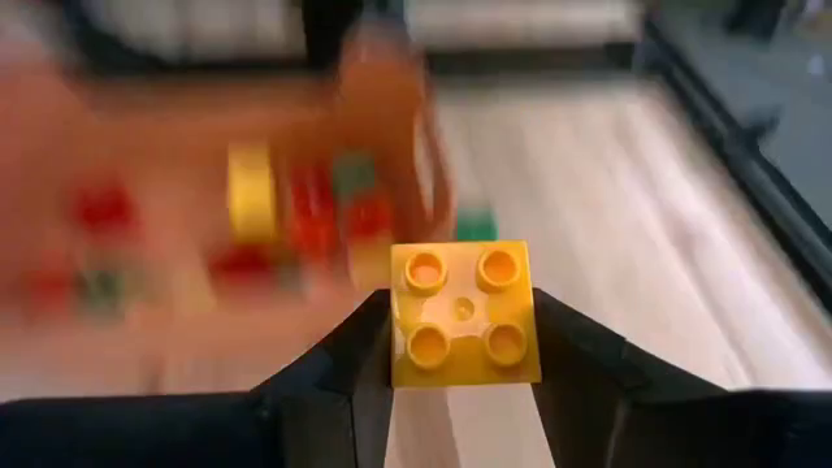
<question>Tell me how wide the yellow block at (460, 284) is.</question>
<answer>3.1 cm</answer>
<question>How far does the camera sit from the yellow block at (460, 284)?</question>
<answer>9.4 cm</answer>
